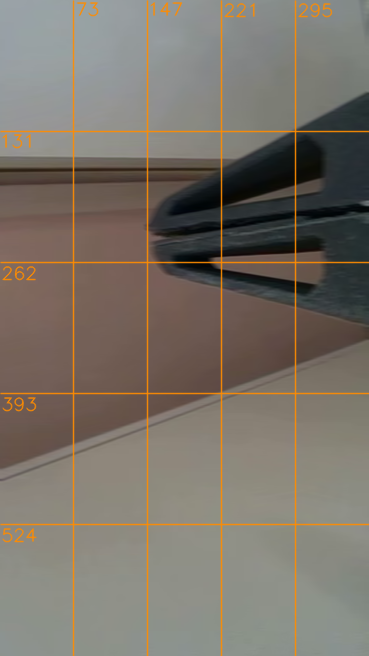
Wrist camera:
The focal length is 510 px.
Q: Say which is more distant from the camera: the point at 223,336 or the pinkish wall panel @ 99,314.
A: The point at 223,336 is the farther one.
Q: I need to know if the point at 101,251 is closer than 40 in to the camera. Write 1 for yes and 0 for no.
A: 1
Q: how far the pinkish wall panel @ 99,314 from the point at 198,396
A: Somewhere around 7.6 in.
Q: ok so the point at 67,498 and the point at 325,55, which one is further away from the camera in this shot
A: My answer is the point at 325,55.
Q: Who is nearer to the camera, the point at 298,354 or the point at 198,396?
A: Should be the point at 198,396.
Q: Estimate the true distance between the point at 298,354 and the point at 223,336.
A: Best guess: 6.5 in.
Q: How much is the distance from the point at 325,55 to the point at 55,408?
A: roughly 26.0 in
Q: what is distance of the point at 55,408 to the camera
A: Roughly 23.6 in from the viewpoint.
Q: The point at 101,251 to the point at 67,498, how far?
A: About 12.4 in, straight-line.
